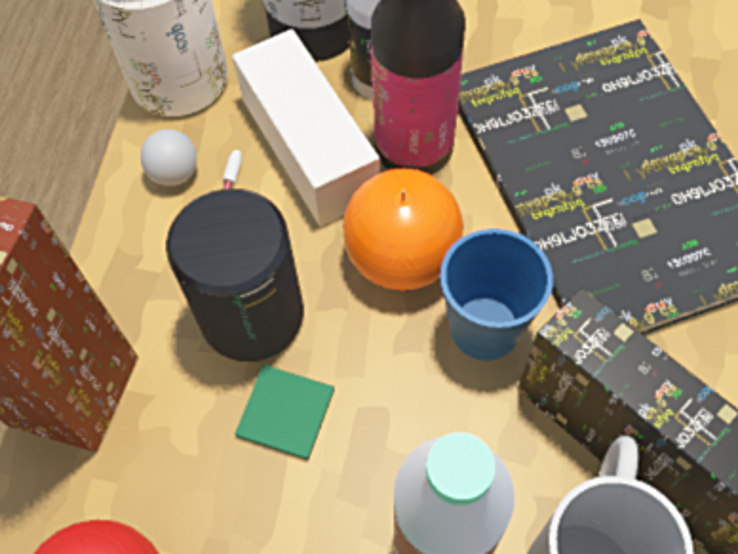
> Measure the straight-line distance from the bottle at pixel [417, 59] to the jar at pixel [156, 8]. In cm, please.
18.5 centimetres
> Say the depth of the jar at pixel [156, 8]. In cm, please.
59.7 centimetres
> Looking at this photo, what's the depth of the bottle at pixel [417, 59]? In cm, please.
55.4 centimetres
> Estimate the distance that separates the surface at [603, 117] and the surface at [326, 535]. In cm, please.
37.0 centimetres
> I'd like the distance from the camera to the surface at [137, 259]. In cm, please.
64.3 centimetres
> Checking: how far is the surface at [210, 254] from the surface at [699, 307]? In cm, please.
32.7 centimetres
